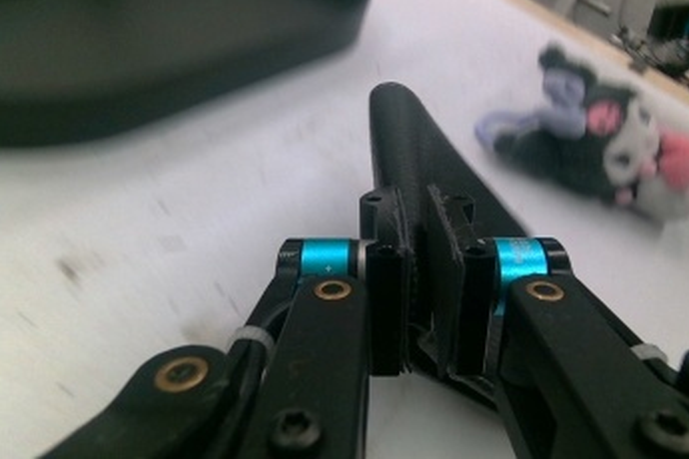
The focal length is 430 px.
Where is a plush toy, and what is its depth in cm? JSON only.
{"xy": [590, 142], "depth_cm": 25.4}
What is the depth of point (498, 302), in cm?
8.3
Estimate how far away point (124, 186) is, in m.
0.182
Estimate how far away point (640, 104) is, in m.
0.253
